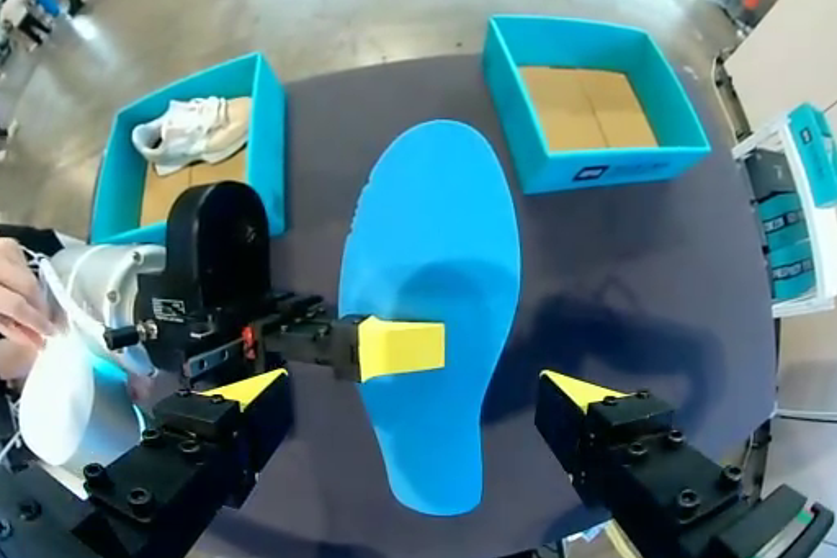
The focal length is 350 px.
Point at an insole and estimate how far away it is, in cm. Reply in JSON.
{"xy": [434, 293], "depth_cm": 16.0}
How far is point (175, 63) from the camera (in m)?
1.65
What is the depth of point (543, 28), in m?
0.51
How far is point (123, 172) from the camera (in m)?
0.51
